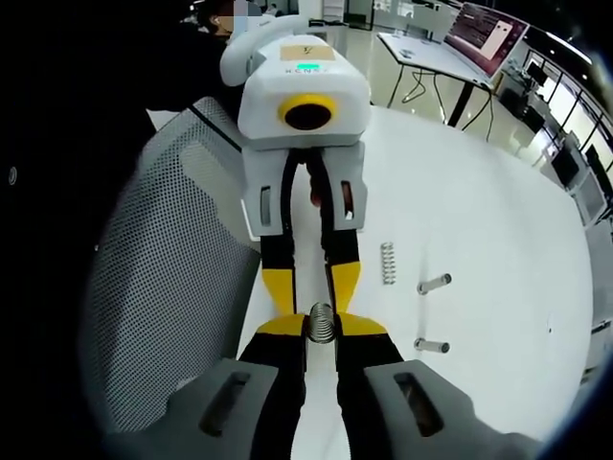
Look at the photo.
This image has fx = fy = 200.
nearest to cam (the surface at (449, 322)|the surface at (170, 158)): The surface at (170, 158).
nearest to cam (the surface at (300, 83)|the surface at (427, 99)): The surface at (300, 83).
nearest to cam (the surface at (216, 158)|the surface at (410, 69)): The surface at (216, 158).
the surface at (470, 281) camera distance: 220mm.
